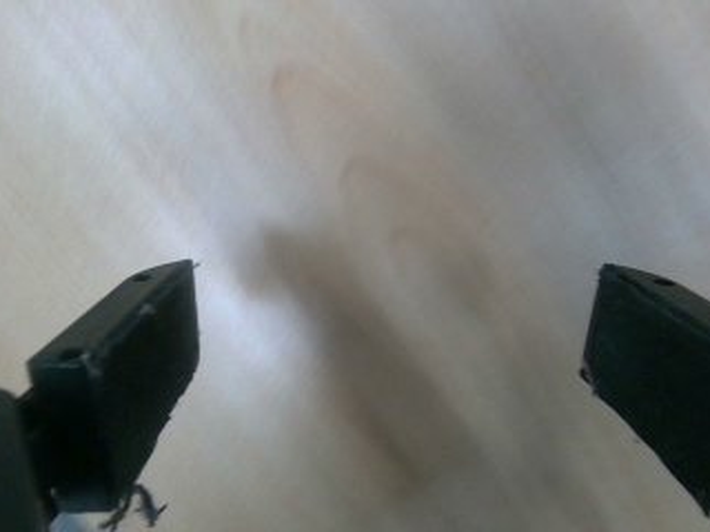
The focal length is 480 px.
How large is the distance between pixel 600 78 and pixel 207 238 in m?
0.110

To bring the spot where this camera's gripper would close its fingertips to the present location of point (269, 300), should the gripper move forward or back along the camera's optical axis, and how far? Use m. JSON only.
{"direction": "forward", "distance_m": 0.022}

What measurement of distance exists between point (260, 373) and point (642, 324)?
0.318ft

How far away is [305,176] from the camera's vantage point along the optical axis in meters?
0.129

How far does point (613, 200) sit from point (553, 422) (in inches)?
2.49

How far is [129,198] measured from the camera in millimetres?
131

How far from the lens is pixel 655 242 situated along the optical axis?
12.7cm

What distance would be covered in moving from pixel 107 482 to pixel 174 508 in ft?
0.321

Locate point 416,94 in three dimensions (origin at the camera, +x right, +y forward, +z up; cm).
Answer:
(1.5, 12.4, 4.4)

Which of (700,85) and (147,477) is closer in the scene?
(700,85)

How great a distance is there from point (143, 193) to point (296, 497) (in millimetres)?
99

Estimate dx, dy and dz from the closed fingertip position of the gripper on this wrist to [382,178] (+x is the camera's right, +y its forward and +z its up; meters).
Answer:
(0.001, 0.015, 0.030)

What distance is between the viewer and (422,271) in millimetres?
132

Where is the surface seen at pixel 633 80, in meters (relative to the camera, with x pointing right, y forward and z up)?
(0.069, 0.121, 0.046)

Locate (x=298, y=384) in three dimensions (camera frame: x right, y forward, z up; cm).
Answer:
(-1.6, 13.9, -3.4)

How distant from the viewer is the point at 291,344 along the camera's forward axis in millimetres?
137

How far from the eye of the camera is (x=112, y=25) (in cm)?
12.4

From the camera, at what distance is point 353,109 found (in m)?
0.125

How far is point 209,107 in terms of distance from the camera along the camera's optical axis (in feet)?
0.415

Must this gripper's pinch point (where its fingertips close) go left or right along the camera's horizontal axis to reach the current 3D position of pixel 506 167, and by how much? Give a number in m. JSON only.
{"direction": "right", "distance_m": 0.033}

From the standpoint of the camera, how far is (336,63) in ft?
0.404

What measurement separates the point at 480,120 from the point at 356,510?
117 mm

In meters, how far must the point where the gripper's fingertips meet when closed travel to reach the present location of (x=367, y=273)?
0.021

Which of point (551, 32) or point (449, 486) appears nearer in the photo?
point (551, 32)
